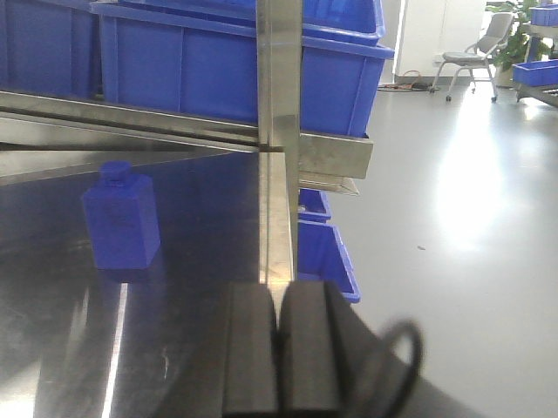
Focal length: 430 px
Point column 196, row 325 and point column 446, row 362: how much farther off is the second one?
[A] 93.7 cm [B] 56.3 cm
[A]
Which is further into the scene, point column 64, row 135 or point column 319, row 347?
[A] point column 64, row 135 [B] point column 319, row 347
[A]
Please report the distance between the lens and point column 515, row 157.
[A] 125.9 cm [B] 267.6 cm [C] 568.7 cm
[B]
